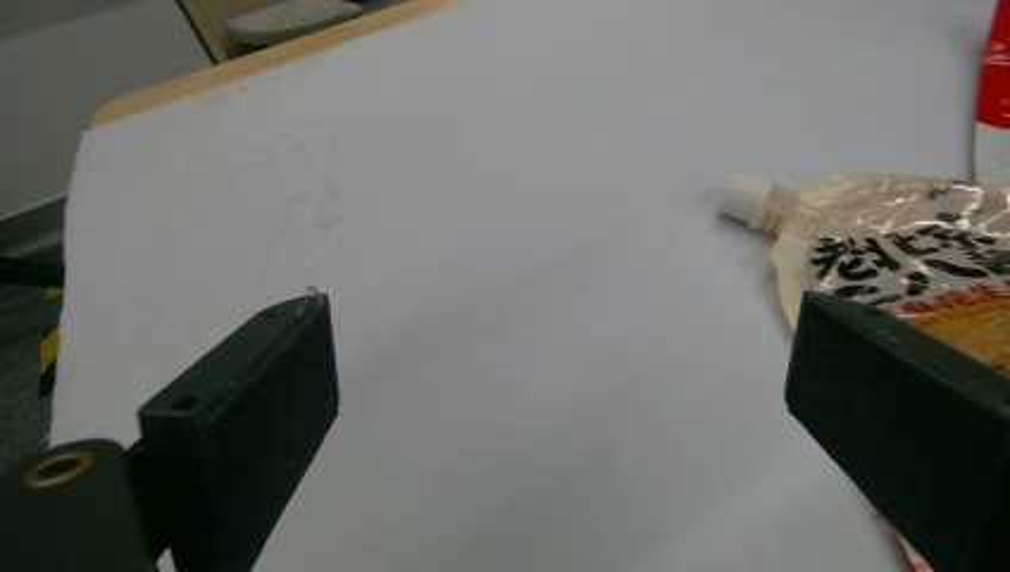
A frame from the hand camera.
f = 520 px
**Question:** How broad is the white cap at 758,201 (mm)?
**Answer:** 25 mm.

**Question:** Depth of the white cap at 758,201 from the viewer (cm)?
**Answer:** 20.6 cm.

